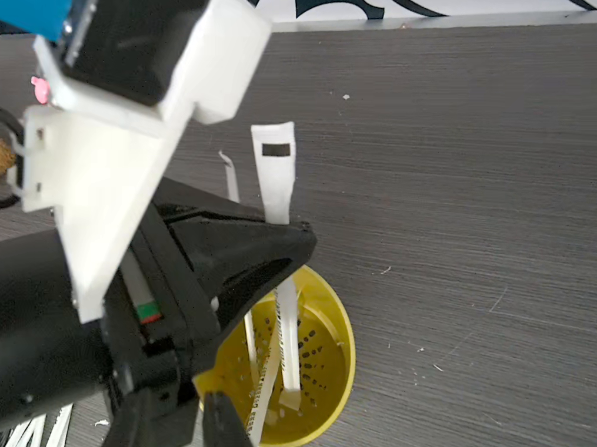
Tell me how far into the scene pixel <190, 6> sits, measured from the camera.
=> 0.073 m
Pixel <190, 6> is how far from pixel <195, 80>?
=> 0.014 m
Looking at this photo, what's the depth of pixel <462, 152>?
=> 0.494 m
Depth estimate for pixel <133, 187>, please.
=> 0.087 m
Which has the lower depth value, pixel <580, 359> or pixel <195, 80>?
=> Pixel <195, 80>
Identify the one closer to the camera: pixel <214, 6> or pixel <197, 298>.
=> Pixel <214, 6>
